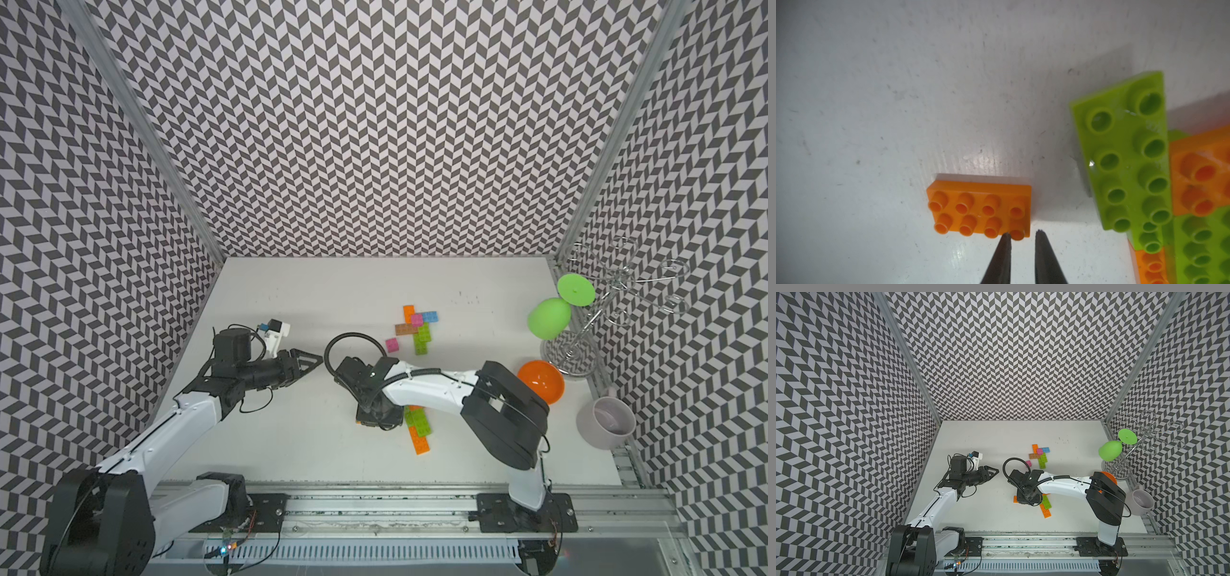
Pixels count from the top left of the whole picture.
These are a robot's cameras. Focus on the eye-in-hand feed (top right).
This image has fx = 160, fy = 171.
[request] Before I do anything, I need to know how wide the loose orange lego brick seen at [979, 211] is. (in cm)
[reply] 3.2 cm
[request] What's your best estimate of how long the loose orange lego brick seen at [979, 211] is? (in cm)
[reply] 6.2 cm
